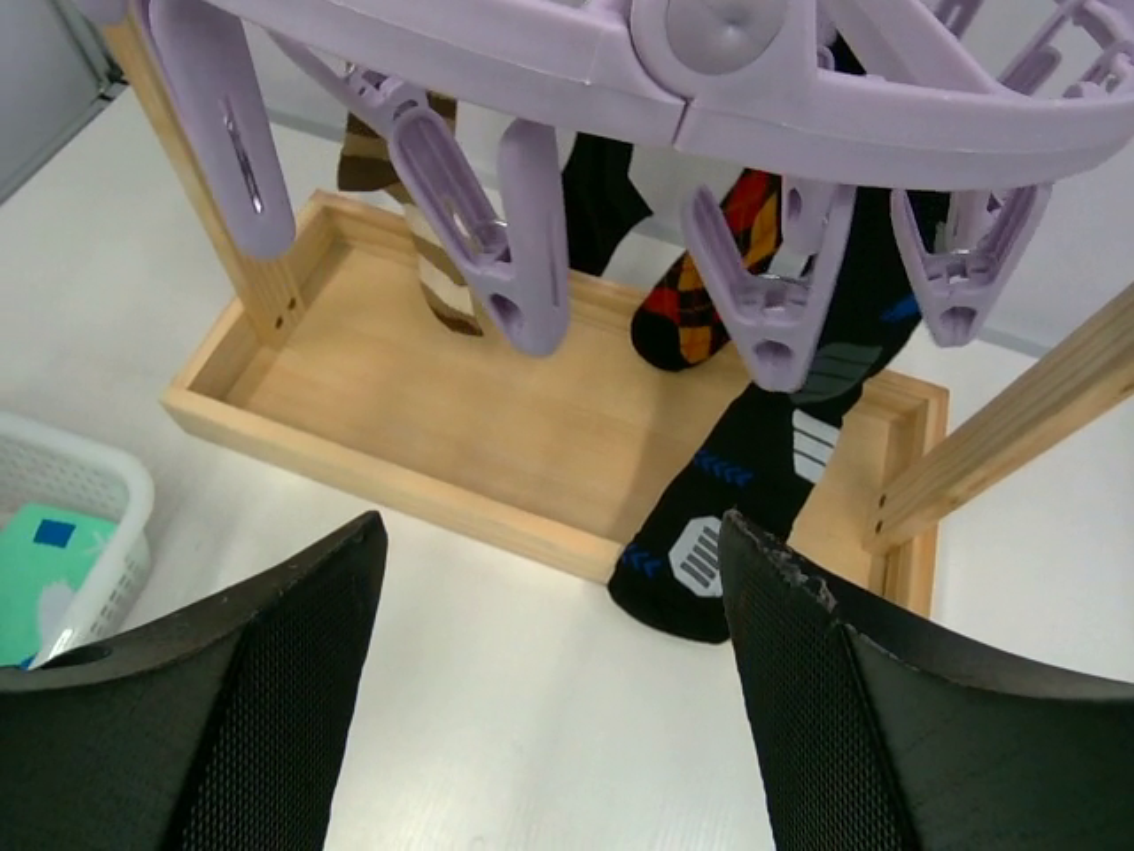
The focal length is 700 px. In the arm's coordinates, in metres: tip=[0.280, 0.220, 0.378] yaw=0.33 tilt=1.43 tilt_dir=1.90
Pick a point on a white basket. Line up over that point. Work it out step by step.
White basket: pixel (57, 468)
Going straight down, the gripper lands at: (519, 750)
Error right in the image ≈ -0.306 m
Error up in the image ≈ 0.151 m
Image right, in the arm's axes = (cos(yaw), sin(yaw)) = (cos(0.33), sin(0.33)) = (0.946, 0.324)
Image up, in the arm's axes = (-sin(yaw), cos(yaw)) = (-0.324, 0.946)
Move = error right × image right + error up × image up = -0.306 × (0.946, 0.324) + 0.151 × (-0.324, 0.946) = (-0.338, 0.044) m
Target = tip + move = (0.280, 0.220) + (-0.338, 0.044) = (-0.058, 0.264) m
Distance to move = √((-0.338)² + 0.044²) = 0.341 m
Already lined up (within 0.02 m)? 0.341 ≥ 0.02, so no
